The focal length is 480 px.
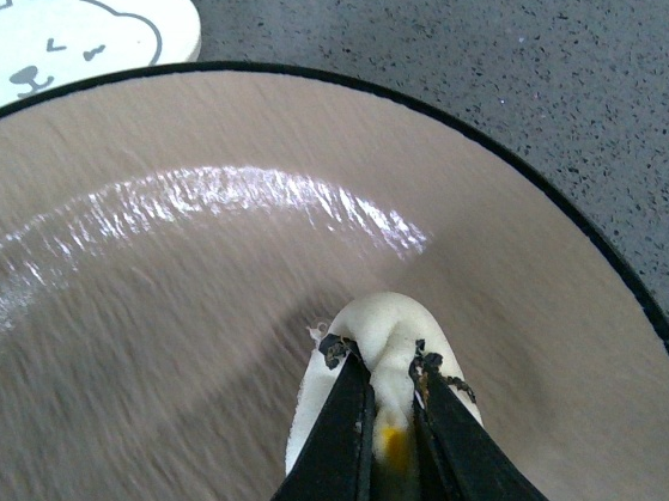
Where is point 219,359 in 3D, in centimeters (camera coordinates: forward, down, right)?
(12.8, 2.9, -3.1)

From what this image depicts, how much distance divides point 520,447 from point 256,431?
2.58 inches

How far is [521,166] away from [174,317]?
0.10 meters

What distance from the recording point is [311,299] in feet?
0.45

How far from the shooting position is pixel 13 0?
0.23 m

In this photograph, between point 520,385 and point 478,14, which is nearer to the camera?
point 520,385

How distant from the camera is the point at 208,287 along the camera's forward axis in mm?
137

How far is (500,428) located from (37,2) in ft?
0.88

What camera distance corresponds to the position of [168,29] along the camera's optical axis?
21.7 centimetres

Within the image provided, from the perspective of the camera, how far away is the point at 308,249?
0.14 metres

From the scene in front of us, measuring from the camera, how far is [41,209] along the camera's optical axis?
13.2 centimetres

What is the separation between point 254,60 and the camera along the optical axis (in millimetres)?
215

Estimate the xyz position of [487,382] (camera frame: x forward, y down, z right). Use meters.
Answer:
(0.123, 0.034, 0.040)

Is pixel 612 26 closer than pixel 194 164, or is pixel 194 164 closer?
pixel 194 164

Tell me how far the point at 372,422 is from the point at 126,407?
0.257ft

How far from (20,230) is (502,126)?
17.6cm

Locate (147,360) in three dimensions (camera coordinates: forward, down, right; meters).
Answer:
(0.128, 0.030, -0.050)

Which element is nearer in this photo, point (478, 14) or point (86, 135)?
point (86, 135)

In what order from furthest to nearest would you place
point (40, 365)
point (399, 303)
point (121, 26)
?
point (121, 26) → point (40, 365) → point (399, 303)

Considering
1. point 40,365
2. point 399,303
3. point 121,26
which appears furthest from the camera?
point 121,26

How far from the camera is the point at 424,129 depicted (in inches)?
5.31

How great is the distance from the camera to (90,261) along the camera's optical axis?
5.31 inches

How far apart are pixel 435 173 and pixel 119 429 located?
0.354ft
